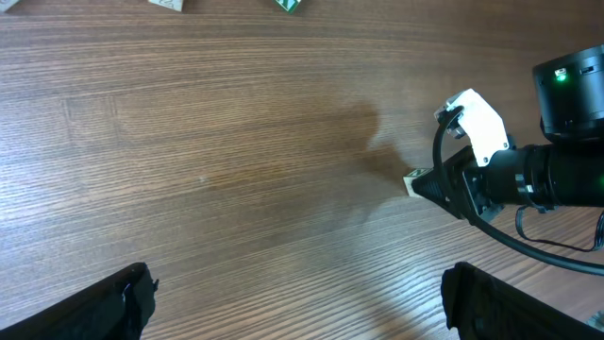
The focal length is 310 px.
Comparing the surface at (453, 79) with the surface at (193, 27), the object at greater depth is the surface at (453, 79).
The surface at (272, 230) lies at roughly 13.4 inches from the camera.
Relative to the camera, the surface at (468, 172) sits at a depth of 11.9 inches.
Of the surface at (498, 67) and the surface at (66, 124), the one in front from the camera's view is the surface at (66, 124).
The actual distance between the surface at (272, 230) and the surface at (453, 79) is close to 13.8 inches.
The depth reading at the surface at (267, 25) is 13.5 inches.
